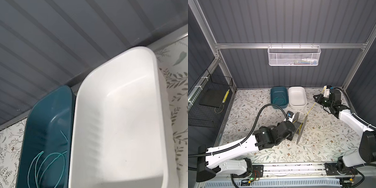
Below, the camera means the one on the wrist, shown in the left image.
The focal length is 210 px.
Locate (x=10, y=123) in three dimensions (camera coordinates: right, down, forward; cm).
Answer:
(-32.2, 10.7, 77.1)

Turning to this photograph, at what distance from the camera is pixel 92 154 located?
367 mm

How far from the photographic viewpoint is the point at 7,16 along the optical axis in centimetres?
42.0

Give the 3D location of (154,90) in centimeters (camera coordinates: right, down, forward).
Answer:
(10.2, -0.3, 36.4)

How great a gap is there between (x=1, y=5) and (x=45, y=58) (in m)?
0.14

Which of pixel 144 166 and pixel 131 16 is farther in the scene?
pixel 131 16

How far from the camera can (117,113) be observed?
0.40 meters

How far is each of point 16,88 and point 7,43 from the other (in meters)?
0.17

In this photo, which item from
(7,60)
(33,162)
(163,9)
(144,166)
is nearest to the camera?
(144,166)

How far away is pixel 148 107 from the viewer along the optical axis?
35.7 centimetres

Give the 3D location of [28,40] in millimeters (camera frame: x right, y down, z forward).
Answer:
(-146, -106, 467)

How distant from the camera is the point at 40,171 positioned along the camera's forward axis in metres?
0.46

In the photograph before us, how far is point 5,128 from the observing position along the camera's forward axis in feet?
2.57

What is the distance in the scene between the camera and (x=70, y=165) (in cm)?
33.0

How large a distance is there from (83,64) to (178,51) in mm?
226

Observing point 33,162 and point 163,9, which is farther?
point 33,162

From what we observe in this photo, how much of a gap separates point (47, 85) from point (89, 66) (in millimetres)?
150

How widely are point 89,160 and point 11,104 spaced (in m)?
0.44

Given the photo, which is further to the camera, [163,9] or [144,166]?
[163,9]

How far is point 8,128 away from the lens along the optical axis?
2.344 feet

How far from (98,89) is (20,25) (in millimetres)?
200

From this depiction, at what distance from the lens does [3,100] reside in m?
0.67

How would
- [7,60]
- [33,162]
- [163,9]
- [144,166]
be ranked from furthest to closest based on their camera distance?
[7,60] → [33,162] → [163,9] → [144,166]
